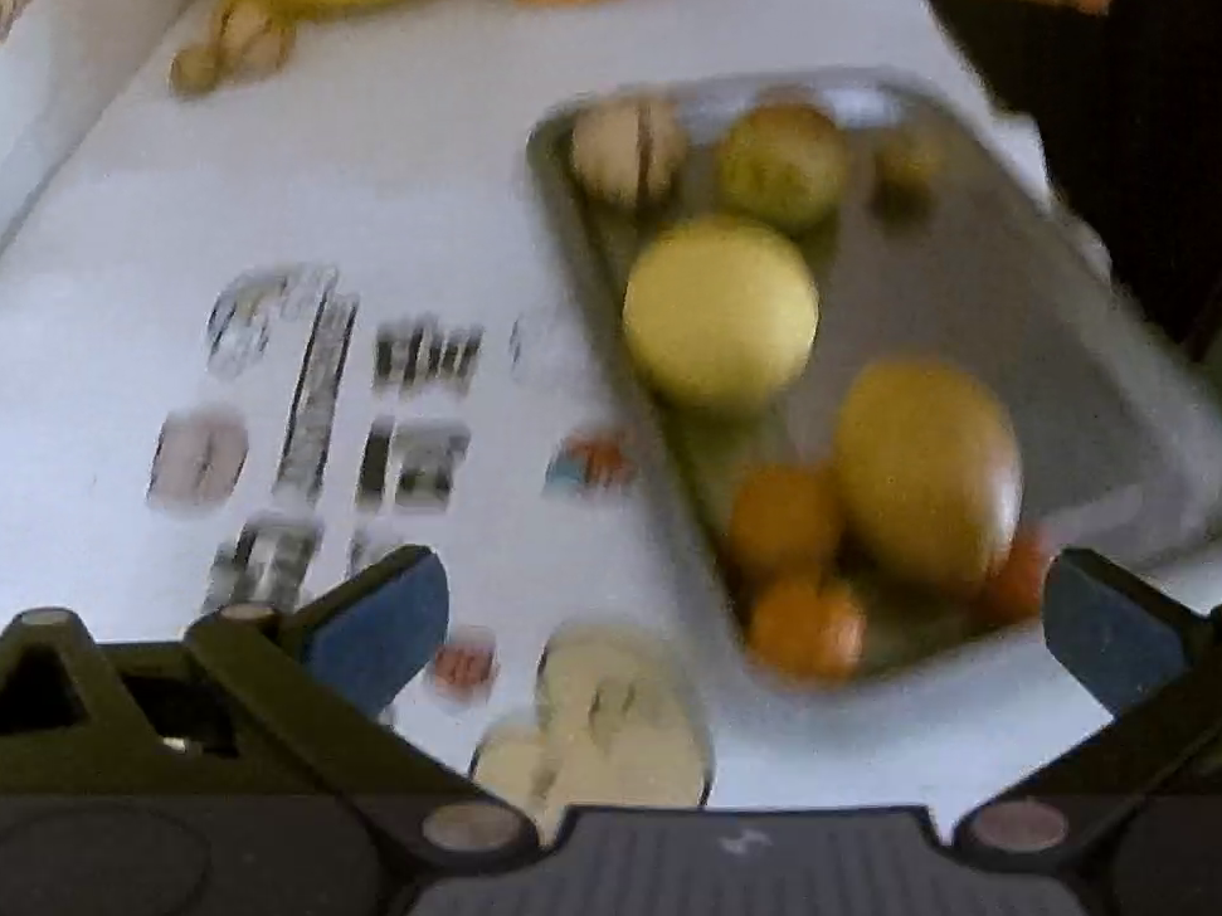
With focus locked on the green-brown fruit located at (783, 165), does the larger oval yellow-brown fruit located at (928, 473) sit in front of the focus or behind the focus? in front of the focus
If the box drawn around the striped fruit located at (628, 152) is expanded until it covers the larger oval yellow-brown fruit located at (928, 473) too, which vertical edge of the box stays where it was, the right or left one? left
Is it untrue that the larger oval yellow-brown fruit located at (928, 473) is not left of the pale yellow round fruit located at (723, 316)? no
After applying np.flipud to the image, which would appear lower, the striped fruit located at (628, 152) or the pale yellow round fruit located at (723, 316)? the striped fruit
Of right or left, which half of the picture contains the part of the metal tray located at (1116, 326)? right
